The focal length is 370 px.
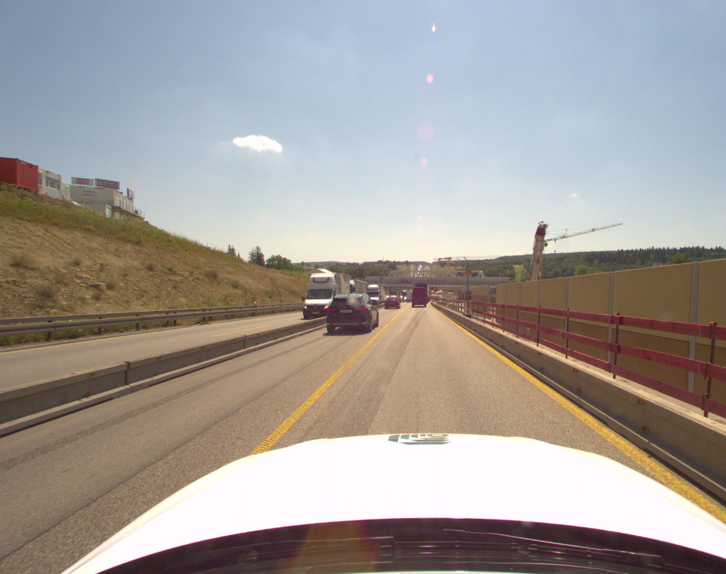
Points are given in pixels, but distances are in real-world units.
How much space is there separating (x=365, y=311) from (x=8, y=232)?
75.4 feet

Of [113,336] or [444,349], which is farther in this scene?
[113,336]

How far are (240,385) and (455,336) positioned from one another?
8425mm

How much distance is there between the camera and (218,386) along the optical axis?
267 inches

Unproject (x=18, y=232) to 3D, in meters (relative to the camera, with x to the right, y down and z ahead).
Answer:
(-20.33, -3.21, 25.50)

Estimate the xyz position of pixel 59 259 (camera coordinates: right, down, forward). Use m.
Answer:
(-18.00, -1.59, 25.22)

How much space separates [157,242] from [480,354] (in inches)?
1521

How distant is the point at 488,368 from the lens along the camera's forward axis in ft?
23.9

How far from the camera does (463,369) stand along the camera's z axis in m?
7.24

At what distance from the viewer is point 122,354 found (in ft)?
36.3

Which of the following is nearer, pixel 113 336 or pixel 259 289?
pixel 113 336

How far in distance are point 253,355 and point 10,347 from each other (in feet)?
27.1

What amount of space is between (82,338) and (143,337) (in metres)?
1.81

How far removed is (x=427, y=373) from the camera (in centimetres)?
697

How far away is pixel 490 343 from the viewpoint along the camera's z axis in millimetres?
10589

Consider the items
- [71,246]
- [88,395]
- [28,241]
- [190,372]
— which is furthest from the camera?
[71,246]

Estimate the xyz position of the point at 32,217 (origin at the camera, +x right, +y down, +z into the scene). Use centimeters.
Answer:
(-2180, -458, 2837)

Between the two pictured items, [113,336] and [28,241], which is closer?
[113,336]

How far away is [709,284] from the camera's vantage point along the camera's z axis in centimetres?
959

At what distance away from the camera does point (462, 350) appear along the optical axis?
9685 mm

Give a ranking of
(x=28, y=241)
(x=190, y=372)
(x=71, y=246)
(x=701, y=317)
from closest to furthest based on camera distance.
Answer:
(x=190, y=372) < (x=701, y=317) < (x=28, y=241) < (x=71, y=246)

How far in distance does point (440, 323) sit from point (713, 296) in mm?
11947

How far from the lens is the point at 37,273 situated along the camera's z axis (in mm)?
22218
